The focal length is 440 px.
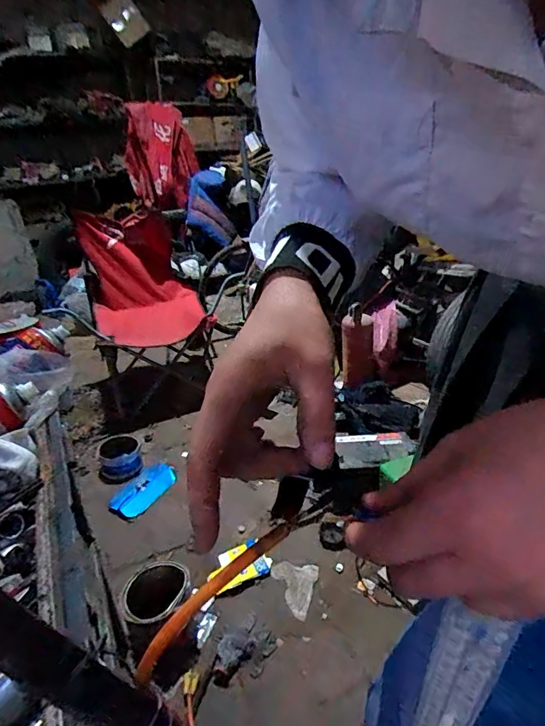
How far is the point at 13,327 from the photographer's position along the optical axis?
6.683ft

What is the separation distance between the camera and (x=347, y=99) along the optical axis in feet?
0.817

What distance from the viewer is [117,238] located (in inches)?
82.08

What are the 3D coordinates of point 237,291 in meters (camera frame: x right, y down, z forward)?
(-0.214, -0.430, 2.634)

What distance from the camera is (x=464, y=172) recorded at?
0.222m

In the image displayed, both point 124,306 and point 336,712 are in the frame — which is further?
point 124,306

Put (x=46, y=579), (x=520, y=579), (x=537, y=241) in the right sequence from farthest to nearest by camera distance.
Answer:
(x=46, y=579) → (x=537, y=241) → (x=520, y=579)

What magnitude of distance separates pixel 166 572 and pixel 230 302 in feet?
5.789

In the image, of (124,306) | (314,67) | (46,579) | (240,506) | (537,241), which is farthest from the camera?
(124,306)

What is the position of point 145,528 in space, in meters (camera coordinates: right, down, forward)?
(-0.407, 0.530, 1.393)

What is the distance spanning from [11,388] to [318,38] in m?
0.486

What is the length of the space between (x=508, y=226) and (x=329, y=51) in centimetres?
13.6

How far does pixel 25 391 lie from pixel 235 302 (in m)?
2.112

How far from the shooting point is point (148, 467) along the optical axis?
1.577 m

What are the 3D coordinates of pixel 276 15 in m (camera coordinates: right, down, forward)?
(0.002, -0.195, 0.244)

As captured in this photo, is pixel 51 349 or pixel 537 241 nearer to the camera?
pixel 537 241

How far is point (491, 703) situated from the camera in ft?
2.709

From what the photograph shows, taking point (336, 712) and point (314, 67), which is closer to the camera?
point (314, 67)

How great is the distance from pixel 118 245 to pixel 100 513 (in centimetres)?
128.9

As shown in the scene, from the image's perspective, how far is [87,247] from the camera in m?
2.009

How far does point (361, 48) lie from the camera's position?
0.228 metres

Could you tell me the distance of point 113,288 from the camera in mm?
2056

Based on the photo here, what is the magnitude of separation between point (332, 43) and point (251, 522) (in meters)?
1.276
